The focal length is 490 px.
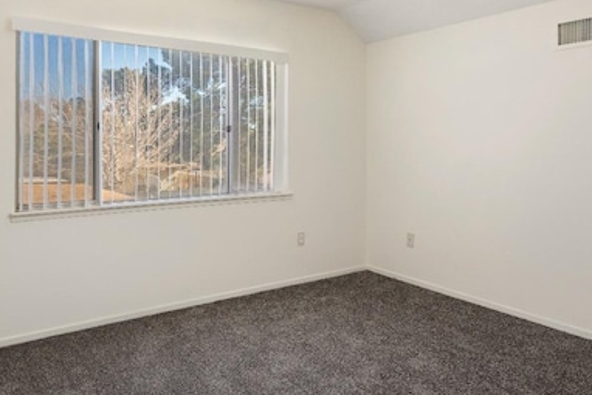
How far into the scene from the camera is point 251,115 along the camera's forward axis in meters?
4.04

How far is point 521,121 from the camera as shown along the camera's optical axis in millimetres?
3419

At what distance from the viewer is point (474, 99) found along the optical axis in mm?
3707

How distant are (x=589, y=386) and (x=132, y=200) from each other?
296cm

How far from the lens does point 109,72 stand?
3314mm

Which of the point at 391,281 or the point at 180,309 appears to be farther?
the point at 391,281

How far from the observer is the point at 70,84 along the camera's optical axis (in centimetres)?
318

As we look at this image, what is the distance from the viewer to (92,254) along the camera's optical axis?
11.0 feet

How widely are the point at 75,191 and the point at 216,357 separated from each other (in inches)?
56.2

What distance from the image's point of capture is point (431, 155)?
4093mm

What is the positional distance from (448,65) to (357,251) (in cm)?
193

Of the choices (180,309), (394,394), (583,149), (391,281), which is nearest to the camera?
(394,394)

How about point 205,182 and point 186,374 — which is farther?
point 205,182

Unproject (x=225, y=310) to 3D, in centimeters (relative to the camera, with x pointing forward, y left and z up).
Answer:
(370, 51, -81)

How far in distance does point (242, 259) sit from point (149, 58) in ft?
5.63

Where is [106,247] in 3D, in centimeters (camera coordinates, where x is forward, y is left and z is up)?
(341, 128, -32)

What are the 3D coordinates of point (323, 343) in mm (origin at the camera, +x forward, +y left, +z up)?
(3118, -170, -881)

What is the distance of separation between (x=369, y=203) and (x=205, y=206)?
66.2 inches

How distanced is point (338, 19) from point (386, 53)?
1.79 feet

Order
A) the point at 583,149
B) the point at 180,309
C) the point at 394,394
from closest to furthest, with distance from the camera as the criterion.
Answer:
the point at 394,394
the point at 583,149
the point at 180,309

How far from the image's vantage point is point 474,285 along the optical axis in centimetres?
386

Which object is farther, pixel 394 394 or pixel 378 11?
pixel 378 11

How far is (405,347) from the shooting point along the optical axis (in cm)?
304
